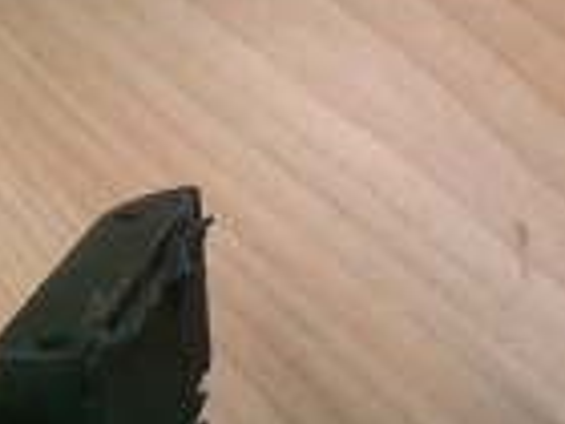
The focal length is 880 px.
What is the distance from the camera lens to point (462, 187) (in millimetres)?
147

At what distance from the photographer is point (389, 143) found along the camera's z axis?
15.3cm

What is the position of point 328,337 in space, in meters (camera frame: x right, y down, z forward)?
(0.008, 0.019, 0.137)

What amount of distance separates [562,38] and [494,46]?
0.013 meters

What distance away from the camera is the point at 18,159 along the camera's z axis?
15.7 cm

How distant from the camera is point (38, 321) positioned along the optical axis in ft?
0.236

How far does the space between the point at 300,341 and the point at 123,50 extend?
0.220 feet

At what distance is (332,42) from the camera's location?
0.165 metres

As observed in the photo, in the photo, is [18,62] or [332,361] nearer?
[332,361]

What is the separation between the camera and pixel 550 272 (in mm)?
138

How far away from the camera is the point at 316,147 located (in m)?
0.154

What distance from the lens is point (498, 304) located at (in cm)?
13.6

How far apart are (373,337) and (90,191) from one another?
5.4 cm

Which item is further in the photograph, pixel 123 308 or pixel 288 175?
pixel 288 175

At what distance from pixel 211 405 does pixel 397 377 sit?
28mm

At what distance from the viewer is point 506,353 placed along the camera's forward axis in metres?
0.132

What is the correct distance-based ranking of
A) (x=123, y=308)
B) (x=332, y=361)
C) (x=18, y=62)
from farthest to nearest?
(x=18, y=62) > (x=332, y=361) > (x=123, y=308)

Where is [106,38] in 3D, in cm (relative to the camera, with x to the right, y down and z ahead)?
(-3.2, -3.3, 16.9)

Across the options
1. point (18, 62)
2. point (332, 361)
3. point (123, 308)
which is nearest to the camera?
point (123, 308)

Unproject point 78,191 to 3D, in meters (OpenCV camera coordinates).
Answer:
(-0.034, -0.004, 0.153)

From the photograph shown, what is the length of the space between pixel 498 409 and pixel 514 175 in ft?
0.135

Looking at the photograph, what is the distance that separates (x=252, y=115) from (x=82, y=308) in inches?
3.52

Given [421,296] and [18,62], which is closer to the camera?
[421,296]
